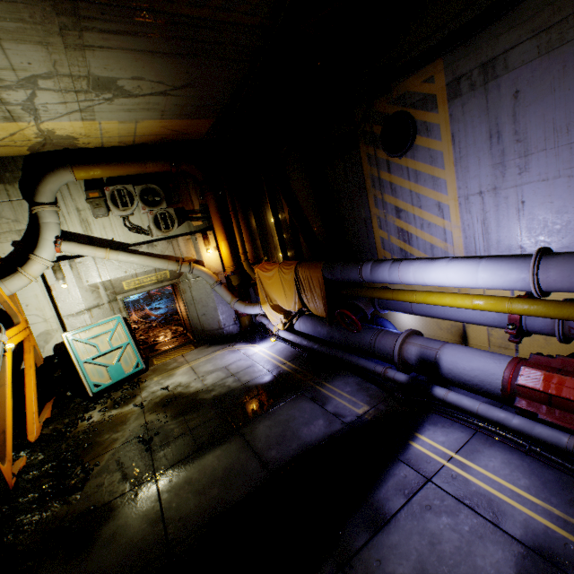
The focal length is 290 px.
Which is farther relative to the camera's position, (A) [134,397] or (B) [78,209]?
(B) [78,209]

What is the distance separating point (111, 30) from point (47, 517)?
25.3ft

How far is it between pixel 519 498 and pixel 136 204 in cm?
1075

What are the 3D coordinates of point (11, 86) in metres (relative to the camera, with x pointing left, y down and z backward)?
(5.14, -3.74, -5.35)

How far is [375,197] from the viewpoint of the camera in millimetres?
6734

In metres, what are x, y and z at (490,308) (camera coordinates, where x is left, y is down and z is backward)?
(-3.01, 0.33, -4.26)

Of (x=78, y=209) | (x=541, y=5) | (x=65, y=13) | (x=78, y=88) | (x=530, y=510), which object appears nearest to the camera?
(x=530, y=510)

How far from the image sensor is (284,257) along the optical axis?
35.2 feet

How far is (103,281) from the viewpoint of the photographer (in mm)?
9117

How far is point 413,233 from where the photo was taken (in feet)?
20.3

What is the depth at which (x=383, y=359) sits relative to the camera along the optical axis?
626 cm

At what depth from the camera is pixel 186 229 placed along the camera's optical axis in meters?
10.6

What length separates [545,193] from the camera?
4180mm

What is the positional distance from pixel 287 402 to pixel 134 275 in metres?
6.85

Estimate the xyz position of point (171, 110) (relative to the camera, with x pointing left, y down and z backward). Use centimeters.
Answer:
(307, -469, -763)

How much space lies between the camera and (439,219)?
5.61 metres

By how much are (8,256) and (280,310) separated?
7.99 m

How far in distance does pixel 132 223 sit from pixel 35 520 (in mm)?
7893

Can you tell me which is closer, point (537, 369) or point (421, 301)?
point (537, 369)

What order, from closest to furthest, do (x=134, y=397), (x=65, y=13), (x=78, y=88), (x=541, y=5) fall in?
(x=541, y=5) < (x=65, y=13) < (x=78, y=88) < (x=134, y=397)

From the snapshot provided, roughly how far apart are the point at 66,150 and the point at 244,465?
9849 millimetres

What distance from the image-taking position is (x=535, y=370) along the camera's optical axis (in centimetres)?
397

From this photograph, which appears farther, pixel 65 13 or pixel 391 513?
pixel 65 13
